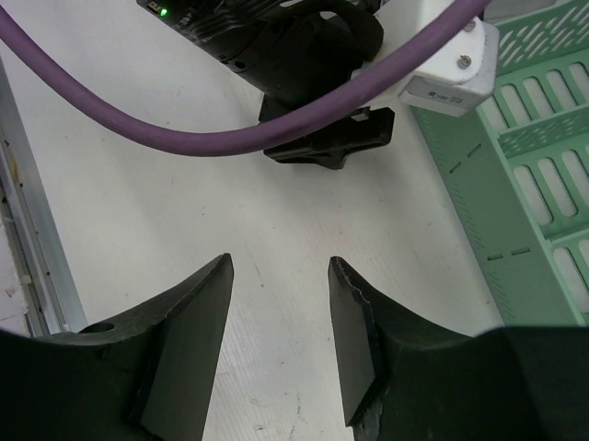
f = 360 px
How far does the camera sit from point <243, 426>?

About 292 millimeters.

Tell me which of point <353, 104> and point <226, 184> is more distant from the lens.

Point <226, 184>.

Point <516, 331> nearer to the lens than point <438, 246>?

Yep.

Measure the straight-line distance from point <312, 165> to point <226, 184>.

About 82 millimeters.

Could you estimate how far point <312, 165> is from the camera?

About 337 millimeters.

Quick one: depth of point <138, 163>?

About 344 millimeters.

